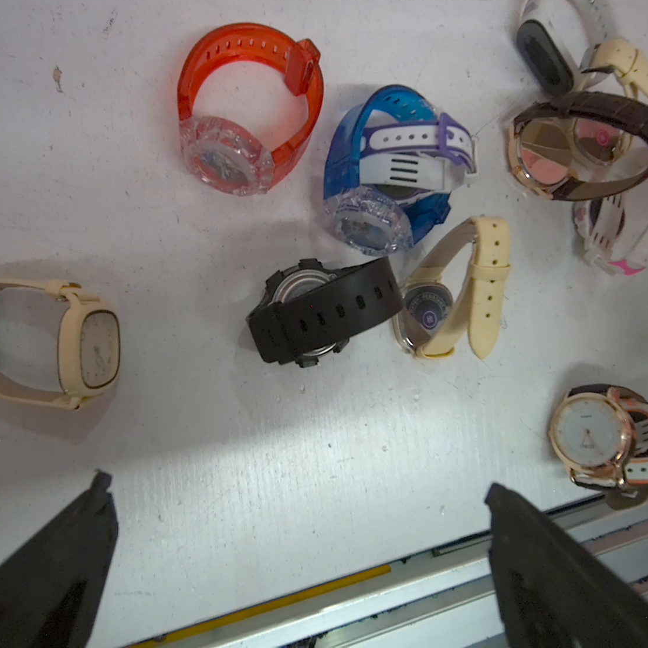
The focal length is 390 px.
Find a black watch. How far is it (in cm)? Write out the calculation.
Location: (322, 309)
Edges: (252, 339), (391, 270)
Span in pixels = sqrt((391 - 252)^2 + (339 - 270)^2) = 155 px
Real span: about 5.9 cm
Depth = focal length * real span / span in pixels = 390 * 5.9 / 155 = 14.8 cm
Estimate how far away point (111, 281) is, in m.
0.176
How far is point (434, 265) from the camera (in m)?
0.196
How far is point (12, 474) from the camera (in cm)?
16.2
